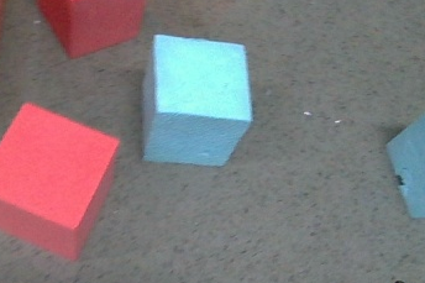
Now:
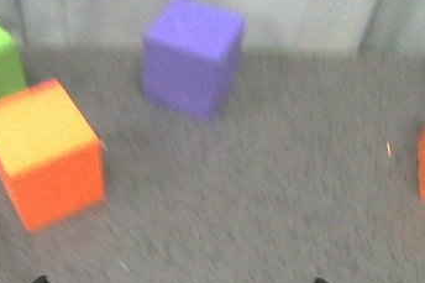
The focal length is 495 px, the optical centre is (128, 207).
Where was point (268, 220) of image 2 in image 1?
[359, 4]
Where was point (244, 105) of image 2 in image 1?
out of view
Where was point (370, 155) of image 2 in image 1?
out of view
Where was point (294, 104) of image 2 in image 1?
out of view
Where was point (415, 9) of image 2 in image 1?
out of view
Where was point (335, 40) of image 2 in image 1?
out of view
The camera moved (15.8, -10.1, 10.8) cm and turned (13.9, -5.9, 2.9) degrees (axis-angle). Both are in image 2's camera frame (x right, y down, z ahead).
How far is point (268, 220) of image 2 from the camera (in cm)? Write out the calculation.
Same point in image 1: (359, 4)
Lens distortion: small
Corrected for the turn = (359, 4) rotated by (-13.9, 5.9, -2.9) degrees = (398, 115)
Shift in x = 398 - 268 = 130 px
Pixels from centre = 398 - 128 = 270 px
Depth = (focal length × move right - pixels from centre × move ahead) / shift = (495 × 15.8 - 270 × 10.8) / 130 = (7821 - 2916) / 130 = 4905 / 130 = 37.7 cm
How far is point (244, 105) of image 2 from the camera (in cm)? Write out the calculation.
Same point in image 1: out of view, so can't triangulate
Estimated depth ≈ 45.3 cm
